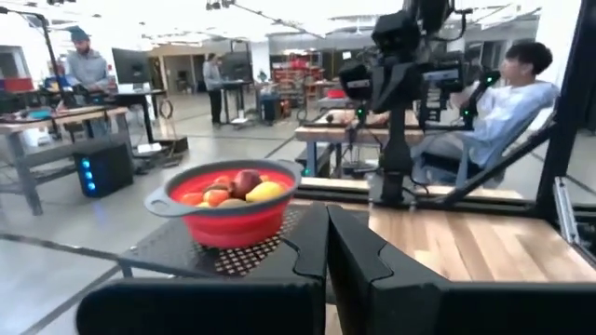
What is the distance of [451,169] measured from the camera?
218.6 cm

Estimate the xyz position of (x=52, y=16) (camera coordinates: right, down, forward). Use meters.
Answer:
(-3.142, -1.952, 3.791)

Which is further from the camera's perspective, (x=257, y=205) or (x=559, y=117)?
(x=559, y=117)

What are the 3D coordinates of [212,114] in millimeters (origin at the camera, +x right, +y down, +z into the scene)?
(-1563, -984, 5397)

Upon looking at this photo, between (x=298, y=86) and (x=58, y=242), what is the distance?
3819 mm

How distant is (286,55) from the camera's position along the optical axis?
16.296 ft

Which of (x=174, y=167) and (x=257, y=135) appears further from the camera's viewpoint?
(x=257, y=135)

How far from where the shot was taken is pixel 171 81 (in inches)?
200.95

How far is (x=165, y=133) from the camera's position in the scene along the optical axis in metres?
4.822

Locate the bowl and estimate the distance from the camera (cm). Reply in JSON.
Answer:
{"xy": [233, 219], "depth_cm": 36.1}

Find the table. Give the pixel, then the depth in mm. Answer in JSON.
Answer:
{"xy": [484, 244], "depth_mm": 608}

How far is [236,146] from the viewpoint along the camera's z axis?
442.2 cm

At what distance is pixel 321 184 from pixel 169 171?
3445mm

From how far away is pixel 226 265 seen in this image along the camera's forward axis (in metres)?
0.372

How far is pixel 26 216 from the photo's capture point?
2.857 meters

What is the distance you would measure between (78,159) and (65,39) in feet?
5.610

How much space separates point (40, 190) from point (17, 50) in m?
1.613

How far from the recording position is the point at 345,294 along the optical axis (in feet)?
0.265

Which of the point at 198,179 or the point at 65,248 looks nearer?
the point at 198,179
